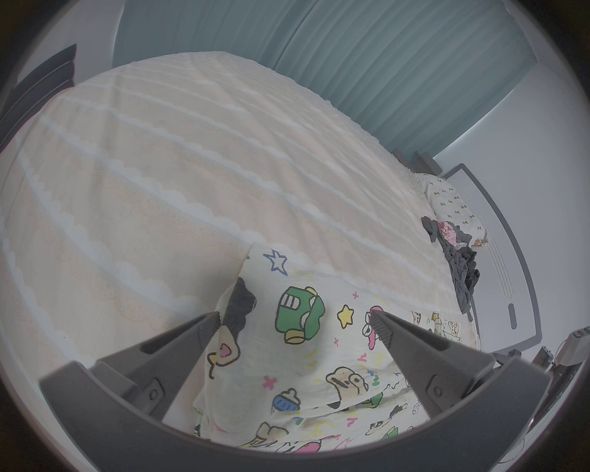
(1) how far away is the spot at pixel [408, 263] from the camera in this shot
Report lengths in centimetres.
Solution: Somewhere near 29.1 cm.
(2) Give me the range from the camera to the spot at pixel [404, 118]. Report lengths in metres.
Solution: It's roughly 1.011 m from the lens.
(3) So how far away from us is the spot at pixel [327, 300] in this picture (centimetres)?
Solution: 13.6 cm or so.
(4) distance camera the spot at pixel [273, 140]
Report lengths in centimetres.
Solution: Around 24.7 cm.
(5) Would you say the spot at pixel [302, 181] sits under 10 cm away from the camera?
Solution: No
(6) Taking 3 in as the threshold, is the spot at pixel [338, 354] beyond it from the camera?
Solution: Yes
